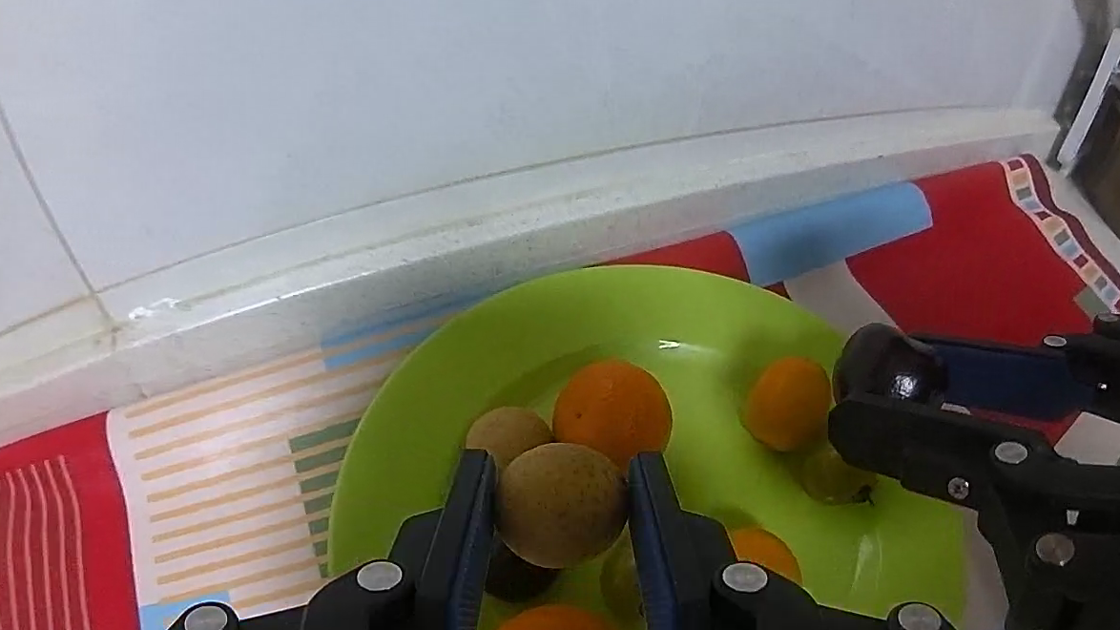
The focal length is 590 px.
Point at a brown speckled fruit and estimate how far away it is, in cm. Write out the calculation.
Position in the image: (559, 513)
Endpoints: (556, 567), (568, 444)
Apparent size = √((568 - 556)² + (567 - 444)²) = 124 px
True size ≈ 2.3 cm
Depth = focal length · true size / apparent size = 590 · 2.3 / 124 = 10.9 cm
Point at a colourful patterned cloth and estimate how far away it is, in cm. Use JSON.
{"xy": [114, 521], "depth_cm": 16.7}
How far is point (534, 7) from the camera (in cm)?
17.5
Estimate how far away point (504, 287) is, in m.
0.241
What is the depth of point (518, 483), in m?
0.103
